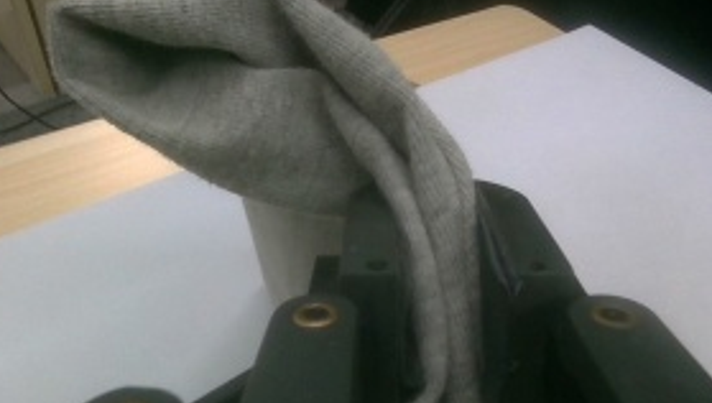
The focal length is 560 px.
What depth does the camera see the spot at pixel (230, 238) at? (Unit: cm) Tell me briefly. The distance from the camera to the spot at pixel (230, 238) is 31.6 cm.
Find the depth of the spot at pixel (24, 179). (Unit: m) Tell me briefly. The spot at pixel (24, 179) lies at roughly 0.355 m from the camera.
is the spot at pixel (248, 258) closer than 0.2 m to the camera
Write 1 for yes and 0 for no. 0
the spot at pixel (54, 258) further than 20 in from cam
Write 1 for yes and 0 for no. 0
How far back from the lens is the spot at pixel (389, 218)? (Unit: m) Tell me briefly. The camera is separated from the spot at pixel (389, 218) by 0.089 m.
